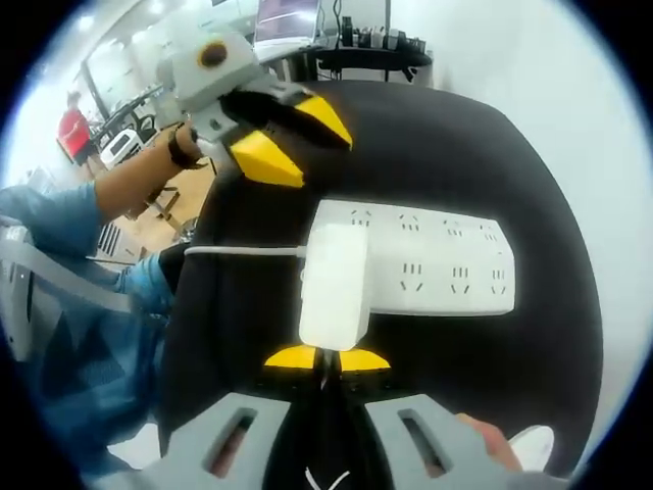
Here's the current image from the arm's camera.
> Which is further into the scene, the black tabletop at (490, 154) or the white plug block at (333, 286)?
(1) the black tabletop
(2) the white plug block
1
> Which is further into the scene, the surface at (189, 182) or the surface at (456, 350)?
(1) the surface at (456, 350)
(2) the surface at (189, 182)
2
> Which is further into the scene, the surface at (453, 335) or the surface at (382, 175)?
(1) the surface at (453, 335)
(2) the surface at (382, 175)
2
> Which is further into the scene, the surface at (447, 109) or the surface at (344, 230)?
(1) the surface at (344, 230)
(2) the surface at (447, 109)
2
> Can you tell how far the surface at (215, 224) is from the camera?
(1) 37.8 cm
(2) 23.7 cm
2
